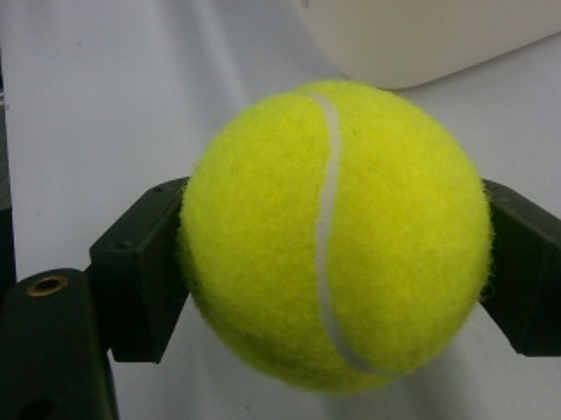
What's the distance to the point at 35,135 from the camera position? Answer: roughly 17.3 centimetres
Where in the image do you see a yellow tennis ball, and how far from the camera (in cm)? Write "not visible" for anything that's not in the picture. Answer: 333,237, 6.5 centimetres
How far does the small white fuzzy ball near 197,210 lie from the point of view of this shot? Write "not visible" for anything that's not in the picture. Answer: not visible
